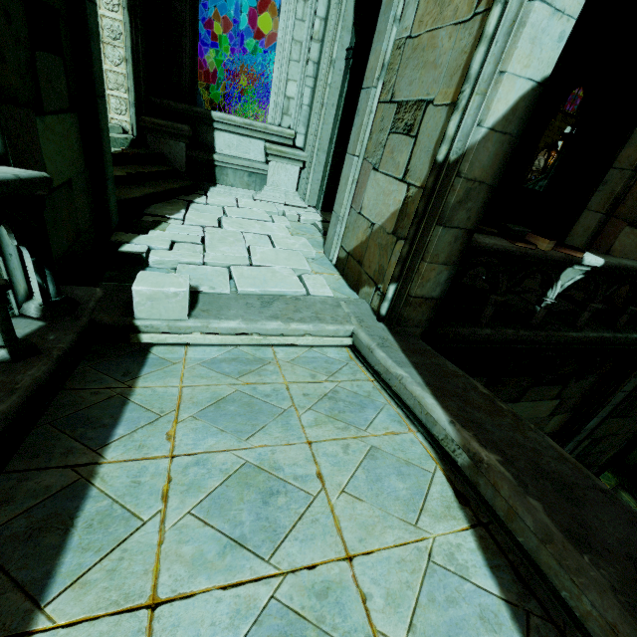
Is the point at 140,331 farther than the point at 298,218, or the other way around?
the point at 298,218

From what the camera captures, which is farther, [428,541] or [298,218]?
[298,218]

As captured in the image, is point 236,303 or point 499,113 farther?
point 236,303

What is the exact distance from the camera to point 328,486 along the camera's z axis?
6.63 feet

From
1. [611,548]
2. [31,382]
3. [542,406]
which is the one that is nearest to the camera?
[611,548]

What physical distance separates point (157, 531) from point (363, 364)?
97.6 inches

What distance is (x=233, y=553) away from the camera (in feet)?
5.17

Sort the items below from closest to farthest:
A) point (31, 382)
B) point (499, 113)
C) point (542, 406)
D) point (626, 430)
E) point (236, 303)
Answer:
point (31, 382)
point (499, 113)
point (236, 303)
point (542, 406)
point (626, 430)

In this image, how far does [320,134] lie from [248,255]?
14.7ft

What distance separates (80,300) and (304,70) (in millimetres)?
7025

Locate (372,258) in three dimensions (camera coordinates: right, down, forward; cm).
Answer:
(74, -82, 434)

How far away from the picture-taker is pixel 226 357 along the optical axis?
3301 mm

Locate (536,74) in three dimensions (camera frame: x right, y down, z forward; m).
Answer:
(1.84, -2.06, 2.69)

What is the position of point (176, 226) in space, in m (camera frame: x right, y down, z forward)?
(-2.29, -1.49, 5.14)

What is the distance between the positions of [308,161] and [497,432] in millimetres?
7493

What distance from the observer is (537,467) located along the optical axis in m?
2.04

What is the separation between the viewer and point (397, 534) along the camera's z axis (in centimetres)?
181

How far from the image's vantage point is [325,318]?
3.80 meters

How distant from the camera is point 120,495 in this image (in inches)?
68.4

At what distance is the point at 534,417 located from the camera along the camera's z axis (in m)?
6.75

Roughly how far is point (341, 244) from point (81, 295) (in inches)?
144

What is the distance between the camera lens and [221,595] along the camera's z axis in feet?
4.65

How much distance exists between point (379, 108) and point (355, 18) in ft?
12.8
